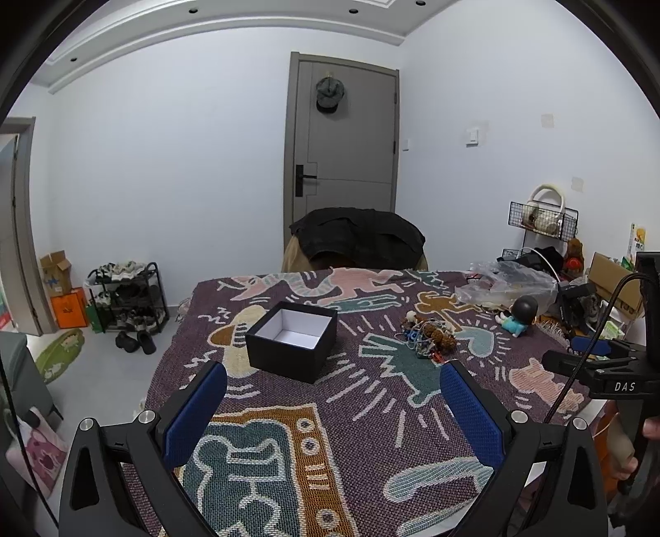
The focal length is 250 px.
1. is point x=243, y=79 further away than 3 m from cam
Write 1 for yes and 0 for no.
0
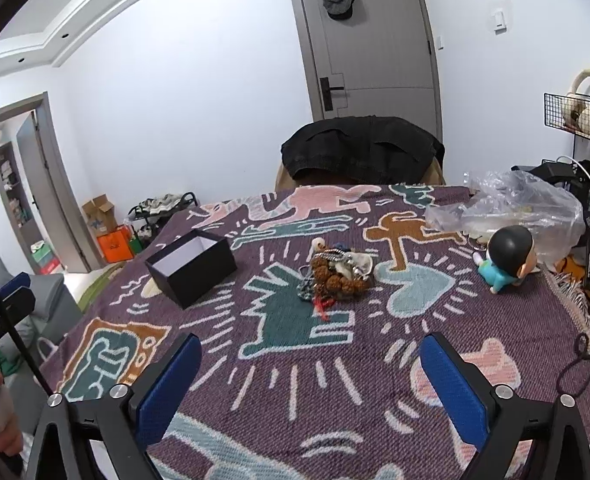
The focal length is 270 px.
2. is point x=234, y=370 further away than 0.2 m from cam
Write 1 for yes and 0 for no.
1
